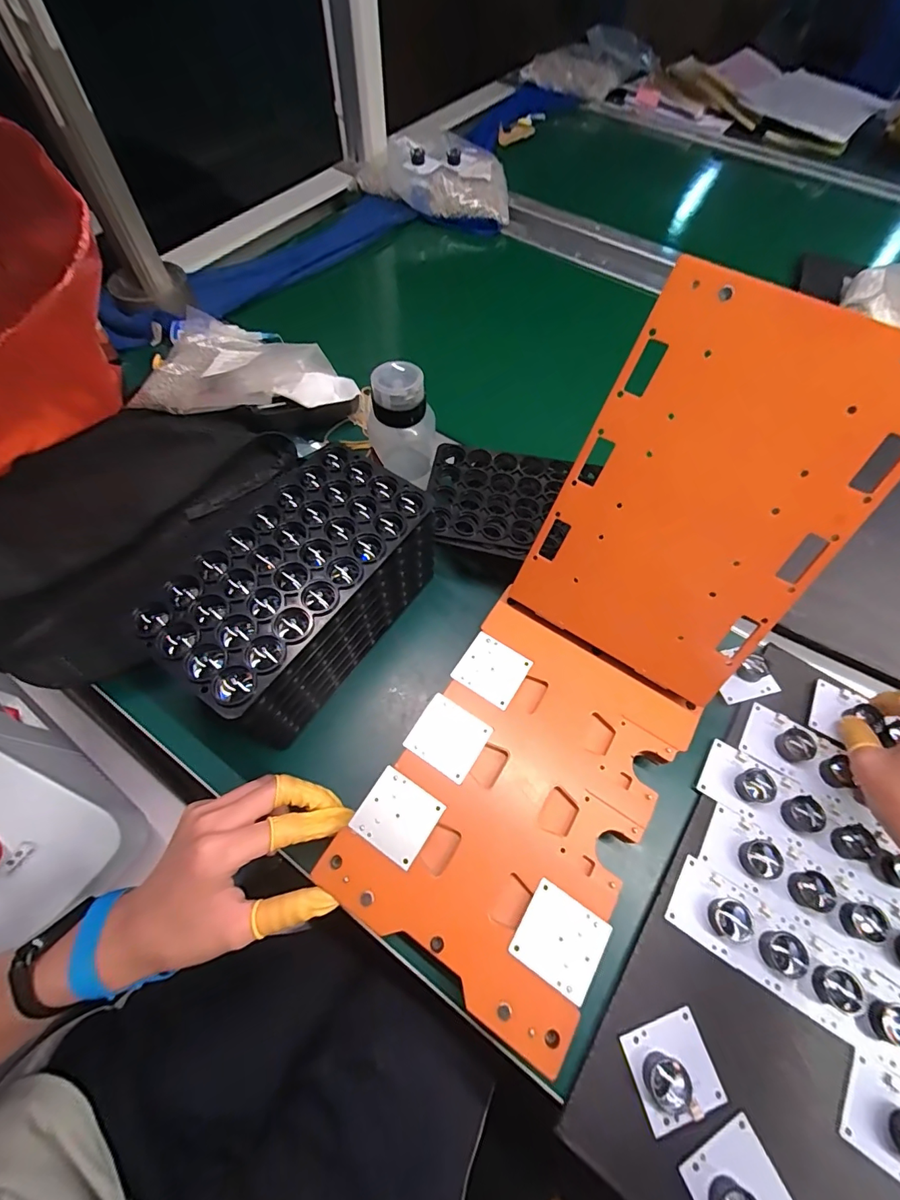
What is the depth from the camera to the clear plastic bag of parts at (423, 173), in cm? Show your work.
Edges: (354, 174), (508, 193)
Real size parallel to the image plane ≈ 24.3 cm
Size in the image = √((508 - 354)² + (193 - 174)²) = 155 px
Focal length ≈ 460 px
Distance = focal length · real size / size in the image = 460 · 24.3 / 155 = 72.1 cm
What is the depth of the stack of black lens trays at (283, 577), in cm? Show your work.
Edges: (391, 474), (199, 700)
Real size parallel to the image plane ≈ 22.3 cm
Size in the image = √((391 - 199)² + (700 - 474)²) = 297 px
Distance = focal length · real size / size in the image = 460 · 22.3 / 297 = 34.5 cm
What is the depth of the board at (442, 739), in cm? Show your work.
Edges: (418, 719), (477, 759)
Real size parallel to the image plane ≈ 5.0 cm
Size in the image = √((477 - 418)² + (759 - 719)²) = 71 px
Distance = focal length · real size / size in the image = 460 · 5.0 / 71 = 32.4 cm
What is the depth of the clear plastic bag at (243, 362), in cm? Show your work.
Edges: (134, 394), (360, 394)
Real size parallel to the image plane ≈ 24.6 cm
Size in the image = 360 - 134 = 226 px
Distance = focal length · real size / size in the image = 460 · 24.6 / 226 = 50.1 cm
